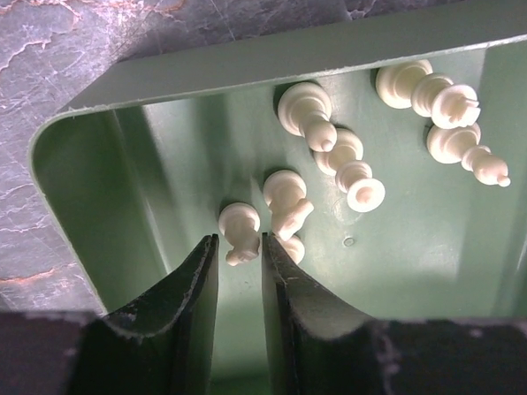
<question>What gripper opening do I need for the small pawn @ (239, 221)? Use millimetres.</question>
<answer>15</answer>
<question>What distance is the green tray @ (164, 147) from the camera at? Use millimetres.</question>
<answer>150</answer>
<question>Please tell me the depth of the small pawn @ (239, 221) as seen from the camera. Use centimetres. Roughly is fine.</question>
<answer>16</answer>
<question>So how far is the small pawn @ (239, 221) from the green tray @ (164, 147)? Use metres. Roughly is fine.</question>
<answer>0.04</answer>
